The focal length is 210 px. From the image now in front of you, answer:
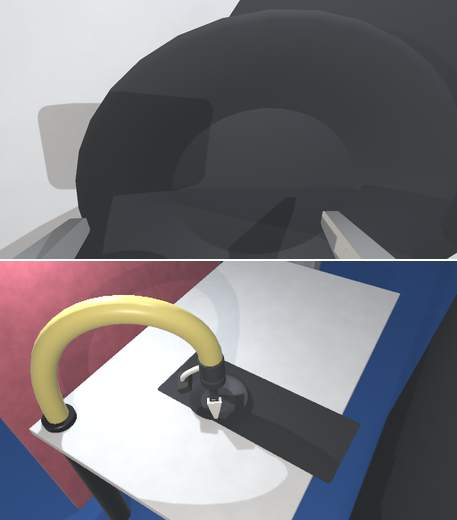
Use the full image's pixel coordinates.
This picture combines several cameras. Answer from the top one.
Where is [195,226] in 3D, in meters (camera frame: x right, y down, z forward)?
(-0.019, 0.058, 0.126)

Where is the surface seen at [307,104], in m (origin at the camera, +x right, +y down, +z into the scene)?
(0.036, -0.011, 0.095)

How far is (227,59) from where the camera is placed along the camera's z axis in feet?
0.25

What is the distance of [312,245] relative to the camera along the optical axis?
0.436ft

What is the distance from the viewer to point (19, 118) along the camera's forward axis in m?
0.10

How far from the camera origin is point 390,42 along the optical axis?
71 millimetres

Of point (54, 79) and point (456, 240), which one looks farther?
point (456, 240)

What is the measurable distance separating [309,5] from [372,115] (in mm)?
54

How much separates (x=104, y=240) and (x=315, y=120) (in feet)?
0.39

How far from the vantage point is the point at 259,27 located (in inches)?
2.70

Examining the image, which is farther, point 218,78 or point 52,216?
point 52,216

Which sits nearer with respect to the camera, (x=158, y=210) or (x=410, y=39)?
(x=410, y=39)

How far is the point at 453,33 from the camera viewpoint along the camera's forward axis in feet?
0.30

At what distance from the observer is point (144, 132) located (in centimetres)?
9.0

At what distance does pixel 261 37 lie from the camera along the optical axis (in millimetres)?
71

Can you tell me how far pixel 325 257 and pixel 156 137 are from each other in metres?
0.13

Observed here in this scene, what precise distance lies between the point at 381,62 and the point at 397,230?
0.10m
